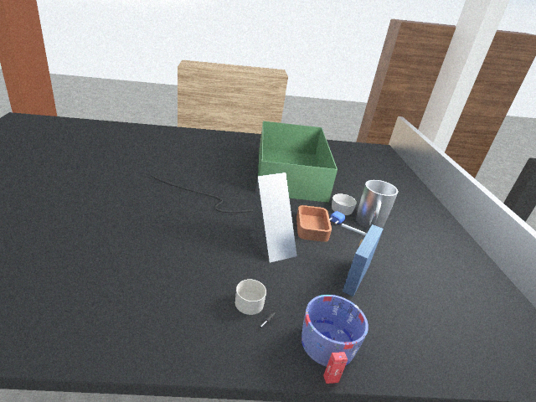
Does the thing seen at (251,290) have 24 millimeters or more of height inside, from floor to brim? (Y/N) Y
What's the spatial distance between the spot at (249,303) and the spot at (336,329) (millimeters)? 167
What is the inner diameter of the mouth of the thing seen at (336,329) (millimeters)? 96
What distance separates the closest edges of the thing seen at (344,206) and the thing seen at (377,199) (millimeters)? 12
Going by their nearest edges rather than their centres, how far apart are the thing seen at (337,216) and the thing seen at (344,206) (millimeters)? 23
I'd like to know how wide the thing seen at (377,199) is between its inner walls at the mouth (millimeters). 75
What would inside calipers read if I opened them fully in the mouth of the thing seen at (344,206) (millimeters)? 63
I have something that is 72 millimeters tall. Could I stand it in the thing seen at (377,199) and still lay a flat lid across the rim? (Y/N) Y
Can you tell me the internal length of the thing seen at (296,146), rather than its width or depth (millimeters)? 328
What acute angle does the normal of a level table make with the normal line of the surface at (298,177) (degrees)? 90
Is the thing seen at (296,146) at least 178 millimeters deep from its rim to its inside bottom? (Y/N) N
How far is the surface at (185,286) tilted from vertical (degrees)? 90
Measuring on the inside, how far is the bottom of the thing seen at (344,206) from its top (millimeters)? 26
